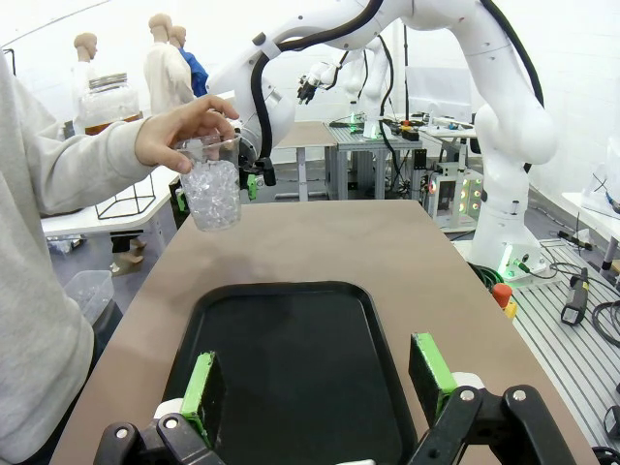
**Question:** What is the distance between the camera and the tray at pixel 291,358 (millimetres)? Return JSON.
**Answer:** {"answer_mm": 424}

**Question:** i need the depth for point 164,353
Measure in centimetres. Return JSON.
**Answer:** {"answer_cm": 43.1}

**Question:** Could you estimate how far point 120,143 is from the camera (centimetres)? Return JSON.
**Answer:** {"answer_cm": 38.7}

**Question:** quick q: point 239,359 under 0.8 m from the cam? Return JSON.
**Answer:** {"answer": true}

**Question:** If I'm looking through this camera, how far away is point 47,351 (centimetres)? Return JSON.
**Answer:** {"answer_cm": 37.5}

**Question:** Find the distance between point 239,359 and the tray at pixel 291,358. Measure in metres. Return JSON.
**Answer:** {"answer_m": 0.065}

